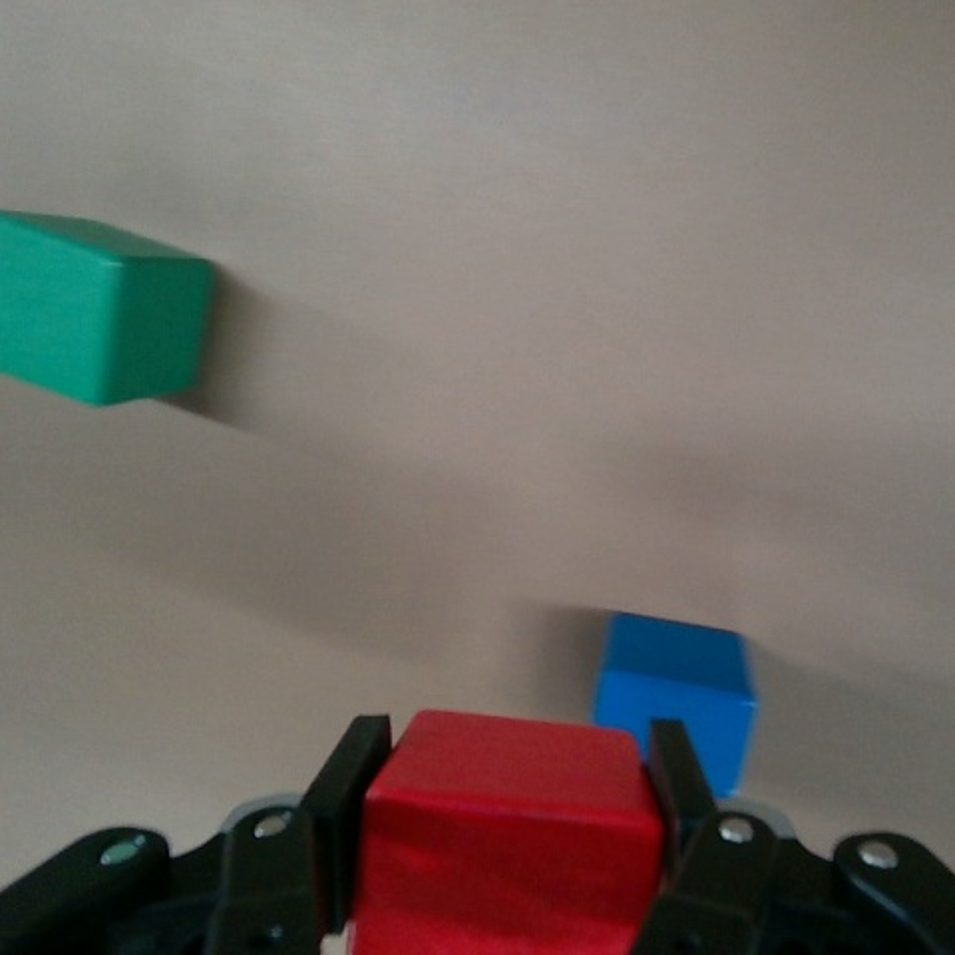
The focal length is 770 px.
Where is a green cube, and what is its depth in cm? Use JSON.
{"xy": [86, 303], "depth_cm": 23.1}
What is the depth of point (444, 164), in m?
0.258
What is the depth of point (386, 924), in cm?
13.1
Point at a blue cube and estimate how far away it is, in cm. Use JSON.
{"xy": [675, 697], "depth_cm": 24.1}
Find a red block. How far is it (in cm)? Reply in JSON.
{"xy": [508, 824], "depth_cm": 13.0}
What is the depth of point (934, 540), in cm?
26.9
